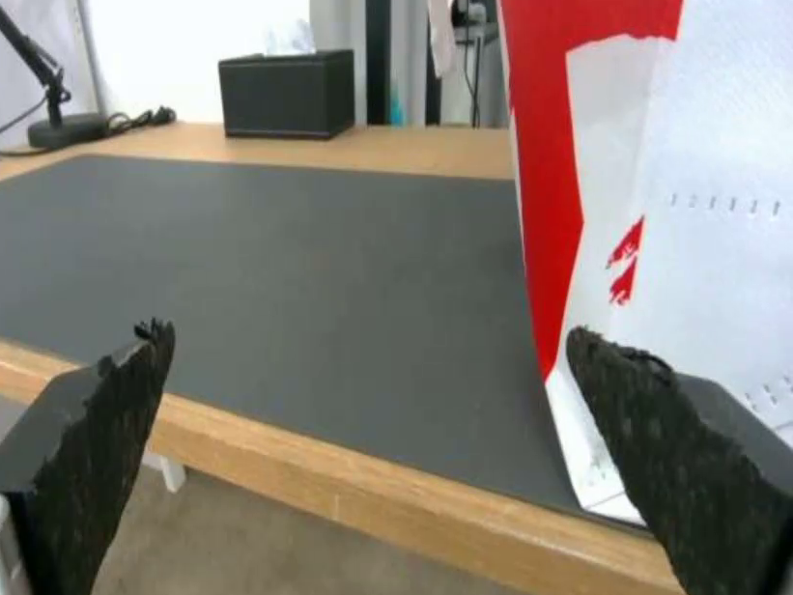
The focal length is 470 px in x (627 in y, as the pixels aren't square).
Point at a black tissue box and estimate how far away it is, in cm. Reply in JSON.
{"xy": [298, 96], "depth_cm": 75.3}
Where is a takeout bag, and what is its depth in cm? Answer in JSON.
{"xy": [707, 250], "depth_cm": 17.2}
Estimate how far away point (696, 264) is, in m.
0.17
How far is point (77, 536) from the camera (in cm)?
8.4
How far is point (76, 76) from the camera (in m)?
1.03
